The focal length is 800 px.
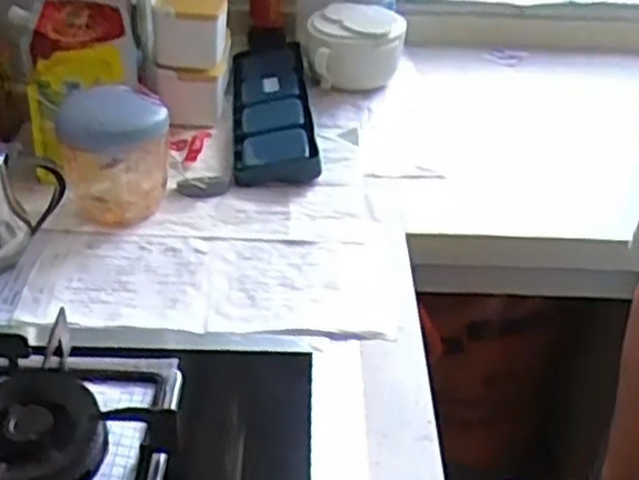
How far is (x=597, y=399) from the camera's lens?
4.482ft

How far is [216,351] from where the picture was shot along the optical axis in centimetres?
74.3

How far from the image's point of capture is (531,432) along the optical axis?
1383 mm

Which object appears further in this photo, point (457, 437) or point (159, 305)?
point (457, 437)

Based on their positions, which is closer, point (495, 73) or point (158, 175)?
point (158, 175)

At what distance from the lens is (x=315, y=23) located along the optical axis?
116.6 centimetres

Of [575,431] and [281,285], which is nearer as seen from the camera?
[281,285]

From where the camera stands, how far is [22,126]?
1.040 meters

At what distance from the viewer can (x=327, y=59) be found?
1.146 m

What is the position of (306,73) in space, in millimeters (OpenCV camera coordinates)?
(-20, -247, 1192)

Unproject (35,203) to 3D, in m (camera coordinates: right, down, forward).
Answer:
(-0.329, -0.042, 0.912)

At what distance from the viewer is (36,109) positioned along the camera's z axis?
0.943 metres

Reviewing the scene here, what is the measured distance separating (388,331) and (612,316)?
604mm

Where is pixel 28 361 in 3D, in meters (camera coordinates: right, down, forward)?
(-0.256, 0.107, 0.691)

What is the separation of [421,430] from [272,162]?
1.427 feet

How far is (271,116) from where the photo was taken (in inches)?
42.05

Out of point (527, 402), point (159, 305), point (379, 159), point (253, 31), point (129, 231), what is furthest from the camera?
point (527, 402)

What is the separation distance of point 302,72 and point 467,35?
373mm

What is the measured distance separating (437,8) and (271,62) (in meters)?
0.343

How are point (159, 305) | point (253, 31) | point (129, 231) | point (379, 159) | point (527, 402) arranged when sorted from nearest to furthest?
point (159, 305) < point (129, 231) < point (379, 159) < point (253, 31) < point (527, 402)

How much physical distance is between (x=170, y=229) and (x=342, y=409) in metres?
0.311

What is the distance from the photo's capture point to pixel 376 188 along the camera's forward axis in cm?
100.6

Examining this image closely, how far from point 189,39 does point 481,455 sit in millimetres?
856
